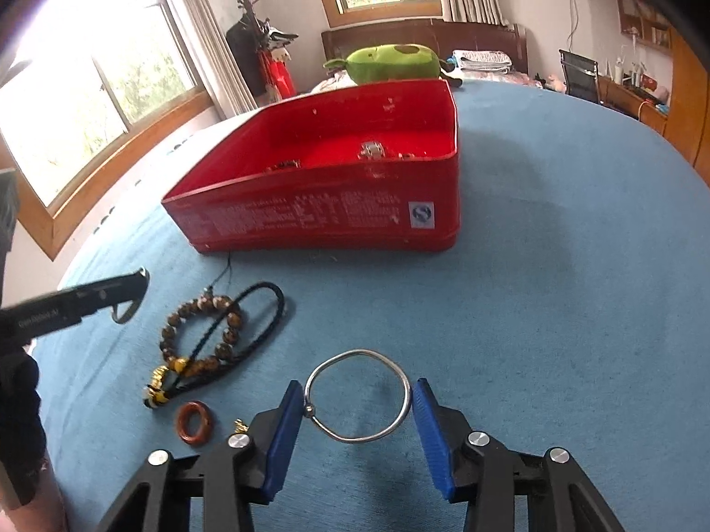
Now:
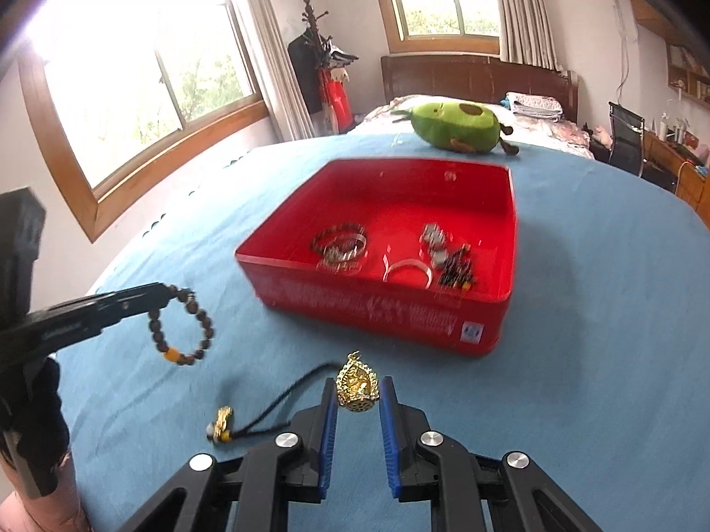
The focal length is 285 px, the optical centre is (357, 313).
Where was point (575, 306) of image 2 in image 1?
[544, 197]
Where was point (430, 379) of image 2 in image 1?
[383, 283]
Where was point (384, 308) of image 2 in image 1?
[314, 207]
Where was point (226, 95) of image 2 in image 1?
[169, 96]
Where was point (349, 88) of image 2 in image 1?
[292, 67]
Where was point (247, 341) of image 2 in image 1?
[181, 291]
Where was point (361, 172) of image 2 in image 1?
[294, 114]
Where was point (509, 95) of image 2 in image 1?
[455, 52]
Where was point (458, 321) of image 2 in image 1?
[401, 203]
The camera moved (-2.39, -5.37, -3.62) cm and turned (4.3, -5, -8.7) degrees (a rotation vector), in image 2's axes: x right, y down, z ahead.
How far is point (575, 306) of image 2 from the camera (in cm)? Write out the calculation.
Same point in image 1: (544, 197)
Lens distortion: too large to triangulate
Estimated depth ≈ 21.9 cm
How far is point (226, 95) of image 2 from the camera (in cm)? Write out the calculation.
Same point in image 1: (169, 96)
Lens distortion: too large to triangulate
Estimated depth ≈ 136.2 cm
